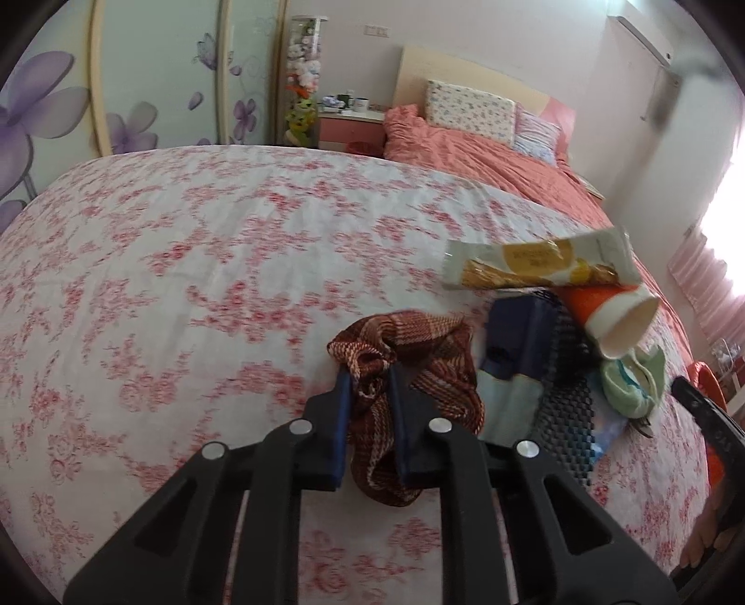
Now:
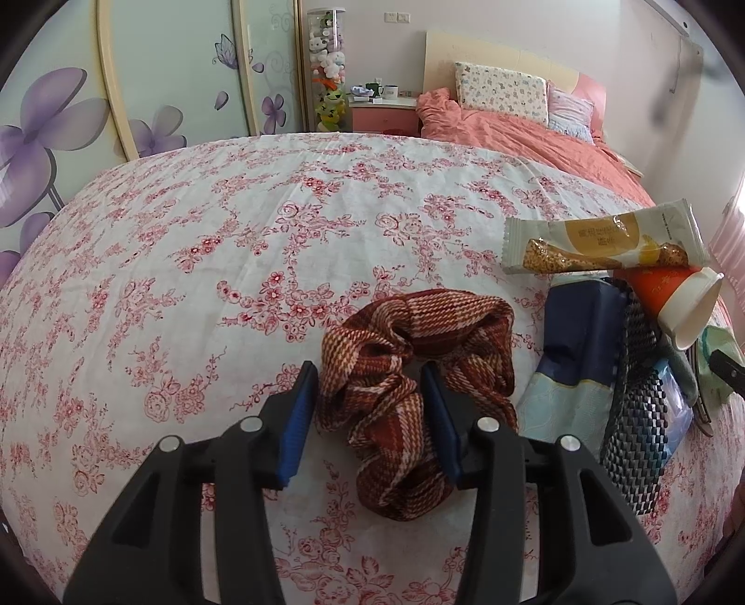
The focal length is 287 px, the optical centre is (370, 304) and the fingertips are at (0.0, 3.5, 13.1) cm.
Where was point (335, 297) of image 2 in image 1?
[290, 305]
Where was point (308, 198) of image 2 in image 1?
[270, 213]
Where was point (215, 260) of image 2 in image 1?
[185, 266]
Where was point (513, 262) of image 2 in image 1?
[452, 280]
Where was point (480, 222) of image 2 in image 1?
[425, 243]
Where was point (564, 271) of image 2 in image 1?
[498, 287]
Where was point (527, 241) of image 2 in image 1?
[465, 261]
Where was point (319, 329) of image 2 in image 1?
[275, 332]
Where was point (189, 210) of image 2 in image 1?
[161, 215]
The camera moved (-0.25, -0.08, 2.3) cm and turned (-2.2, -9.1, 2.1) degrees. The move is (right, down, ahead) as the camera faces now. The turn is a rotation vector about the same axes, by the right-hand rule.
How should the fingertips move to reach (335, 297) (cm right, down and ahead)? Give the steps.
Match in image 1: (290, 305)
Lens distortion: small
With the camera's turn undone = (290, 305) rotated by (2.2, 9.1, -2.1) degrees = (337, 296)
Disparity in x = 337 - 335 = 2 px, too small to triangulate
Depth ≈ 15.6 cm
Right of the camera = (x - centre x) · depth / focal length = (335 - 370) · 15.6 / 287 = -1.9 cm
Down from the camera = (y - centre y) · depth / focal length = (297 - 304) · 15.6 / 287 = -0.4 cm
Offset = (right, down, depth) - fingertips = (-1.9, -0.4, 15.6) - (0.0, 3.5, 13.1) = (-1.9, -3.9, 2.5) cm
Between the fingers? no
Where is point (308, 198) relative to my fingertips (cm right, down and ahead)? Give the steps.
Match in image 1: (270, 213)
Lens distortion: too large to triangulate
Depth ≈ 21.9 cm
Right of the camera ≈ -5.1 cm
Down from the camera ≈ -8.6 cm
Offset = (right, down, depth) - fingertips = (-5.1, -8.6, 21.9) - (0.0, 3.5, 13.1) = (-5.1, -12.1, 8.8) cm
Between the fingers? no
